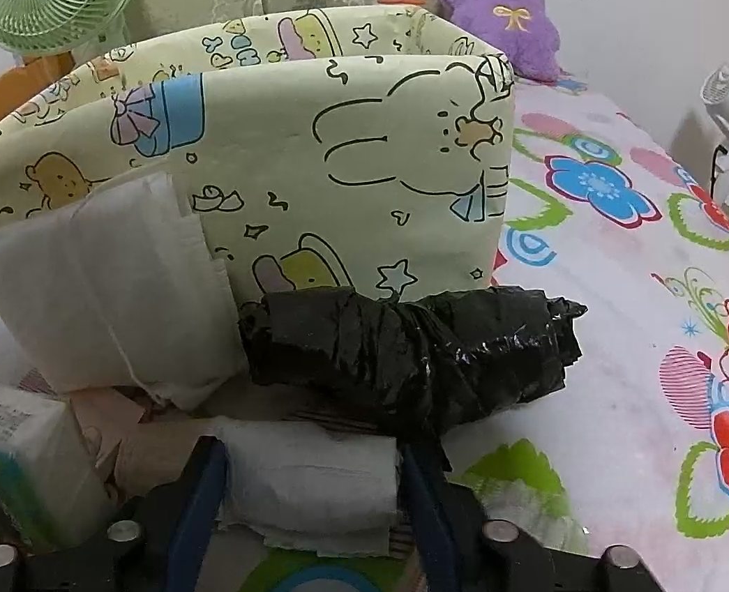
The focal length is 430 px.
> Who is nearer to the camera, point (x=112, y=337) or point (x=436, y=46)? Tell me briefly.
Point (x=112, y=337).
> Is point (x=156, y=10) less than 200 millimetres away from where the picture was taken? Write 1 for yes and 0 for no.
0
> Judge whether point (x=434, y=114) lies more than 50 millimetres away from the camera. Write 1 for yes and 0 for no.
1
